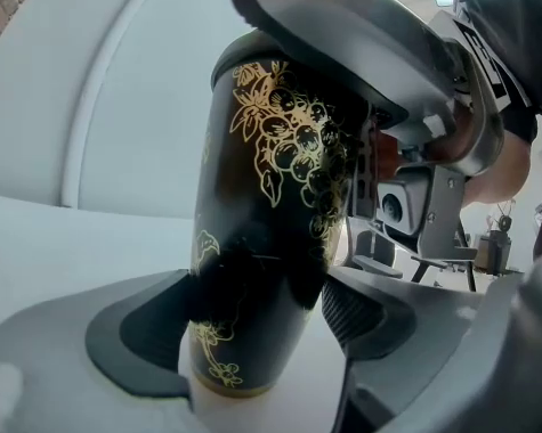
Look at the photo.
| nearest to cam (the spot at (247, 96)|the spot at (150, 60)) | The spot at (247, 96). |
| distance camera to the travel cup located at (267, 230) | 7.7 cm. |
| the spot at (243, 247) vs the spot at (100, 168) farther | The spot at (100, 168). |
| the travel cup located at (267, 230) to the spot at (245, 337) dist | 7.0 cm. |
